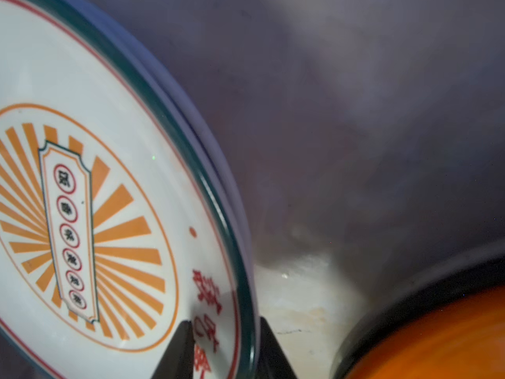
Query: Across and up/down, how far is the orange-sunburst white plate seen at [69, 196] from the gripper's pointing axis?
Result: It's 6.2 cm left and 3.4 cm up.
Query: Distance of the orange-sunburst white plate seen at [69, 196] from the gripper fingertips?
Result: approx 7.8 cm
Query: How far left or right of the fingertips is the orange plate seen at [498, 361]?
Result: Close to 9.0 cm right.
